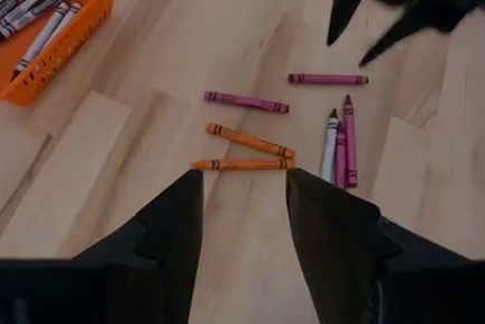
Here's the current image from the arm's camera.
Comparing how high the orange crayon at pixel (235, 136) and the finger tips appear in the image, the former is higher.
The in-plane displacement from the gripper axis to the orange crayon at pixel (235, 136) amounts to 0.5 cm right and 6.6 cm down.
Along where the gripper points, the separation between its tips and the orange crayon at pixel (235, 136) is 20.6 cm.
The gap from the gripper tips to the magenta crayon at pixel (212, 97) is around 23.0 cm.
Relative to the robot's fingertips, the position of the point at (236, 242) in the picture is lower.
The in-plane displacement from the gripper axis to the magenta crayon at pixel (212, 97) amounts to 1.5 cm left and 3.5 cm down.
